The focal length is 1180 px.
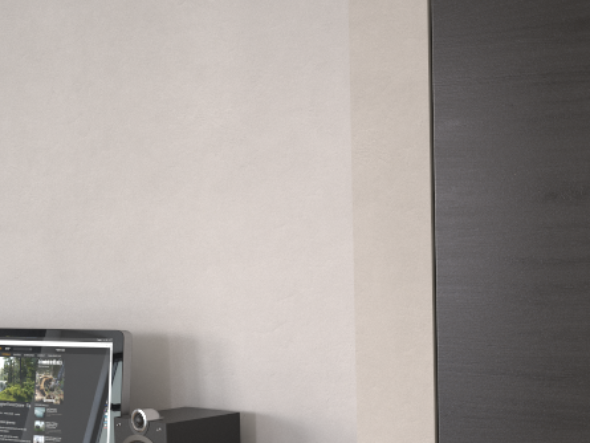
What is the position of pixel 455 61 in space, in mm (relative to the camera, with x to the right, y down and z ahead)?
(276, -273, 2073)

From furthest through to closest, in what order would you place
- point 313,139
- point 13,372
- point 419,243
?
point 13,372 > point 313,139 > point 419,243

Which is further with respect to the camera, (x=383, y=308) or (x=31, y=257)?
(x=31, y=257)

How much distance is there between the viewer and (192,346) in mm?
3008

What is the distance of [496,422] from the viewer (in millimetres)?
2025

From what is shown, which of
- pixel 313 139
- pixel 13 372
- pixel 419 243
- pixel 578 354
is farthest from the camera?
pixel 13 372

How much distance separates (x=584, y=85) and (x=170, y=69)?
135cm

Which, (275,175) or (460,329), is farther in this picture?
(275,175)

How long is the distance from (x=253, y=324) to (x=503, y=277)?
1021 mm

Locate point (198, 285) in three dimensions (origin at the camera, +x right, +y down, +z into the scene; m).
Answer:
(-0.25, 0.16, 3.00)

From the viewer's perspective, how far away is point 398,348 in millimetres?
2109

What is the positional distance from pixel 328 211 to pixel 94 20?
86cm

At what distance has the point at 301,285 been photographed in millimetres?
2869

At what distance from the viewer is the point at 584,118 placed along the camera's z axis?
77.6 inches

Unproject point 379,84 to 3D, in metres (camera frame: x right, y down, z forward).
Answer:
(0.15, -0.24, 2.13)

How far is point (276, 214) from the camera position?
9.53 ft

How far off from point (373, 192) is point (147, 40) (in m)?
1.16

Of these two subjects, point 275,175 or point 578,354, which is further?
point 275,175

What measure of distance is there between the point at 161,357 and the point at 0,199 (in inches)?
26.9

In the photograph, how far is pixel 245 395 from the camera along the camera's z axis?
293 cm

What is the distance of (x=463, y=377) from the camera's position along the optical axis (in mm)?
2055

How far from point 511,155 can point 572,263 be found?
0.21 metres

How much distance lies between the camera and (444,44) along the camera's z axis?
208 centimetres
